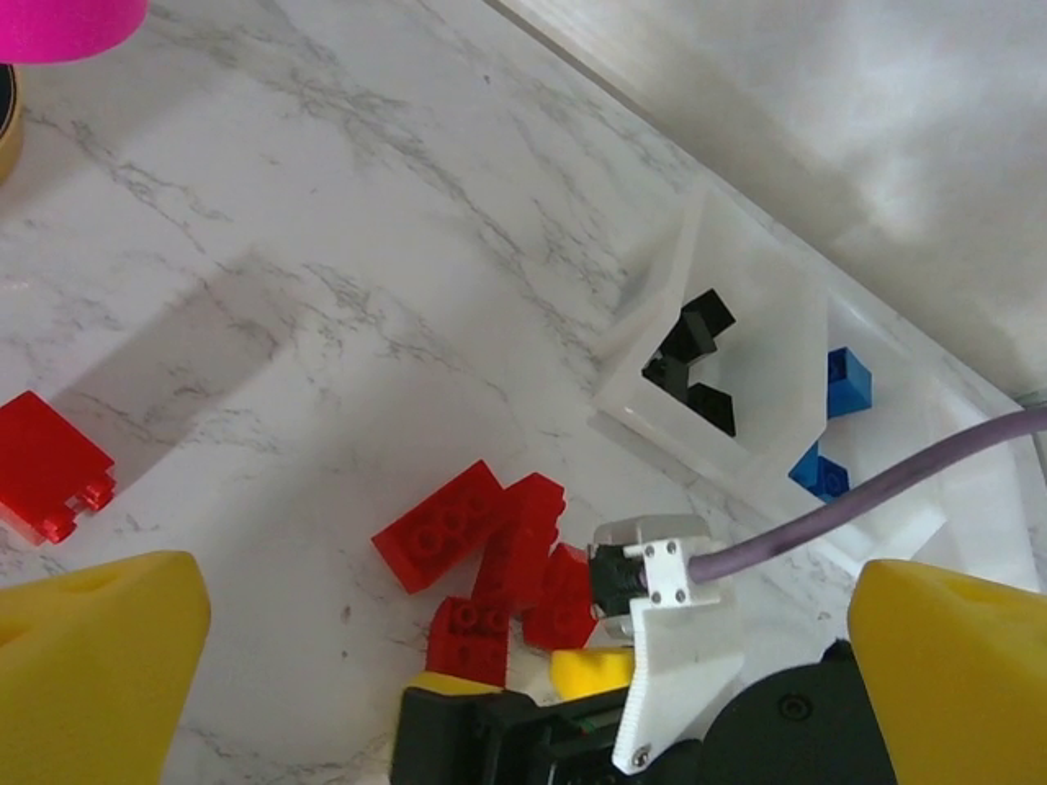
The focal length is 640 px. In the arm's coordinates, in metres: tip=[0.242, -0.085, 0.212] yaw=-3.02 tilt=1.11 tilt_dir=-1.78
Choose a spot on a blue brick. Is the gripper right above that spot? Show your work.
Blue brick: at (848, 396)
Spot straight below the gripper: (244, 675)
Offset right in the picture ≈ 0.365 m
Offset up in the picture ≈ 0.200 m
Picture right, in the arm's axes = (cos(yaw), sin(yaw)) = (cos(-3.02), sin(-3.02)) = (-0.993, -0.121)
Picture up, in the arm's axes = (-sin(yaw), cos(yaw)) = (0.121, -0.993)
Move = offset right · picture right + offset up · picture up = 0.365 · (-0.993, -0.121) + 0.200 · (0.121, -0.993) = (-0.338, -0.243) m
Goal = tip + move = (0.242, -0.085) + (-0.338, -0.243) = (-0.096, -0.328) m
Length of the move = √((-0.338)² + (-0.243)²) = 0.416 m
Lined up (within 0.02 m)? 0.416 ≥ 0.02, so no
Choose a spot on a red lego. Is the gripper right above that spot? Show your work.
Red lego: at (470, 630)
Spot straight below the gripper: (244, 675)
Offset right in the picture ≈ 0.088 m
Offset up in the picture ≈ 0.021 m
Picture right, in the arm's axes = (cos(yaw), sin(yaw)) = (cos(-3.02), sin(-3.02)) = (-0.993, -0.121)
Picture up, in the arm's axes = (-sin(yaw), cos(yaw)) = (0.121, -0.993)
Move = offset right · picture right + offset up · picture up = 0.088 · (-0.993, -0.121) + 0.021 · (0.121, -0.993) = (-0.085, -0.032) m
Goal = tip + move = (0.242, -0.085) + (-0.085, -0.032) = (0.157, -0.117) m
Length of the move = √((-0.085)² + (-0.032)²) = 0.091 m
Lined up (within 0.02 m)? 0.091 ≥ 0.02, so no
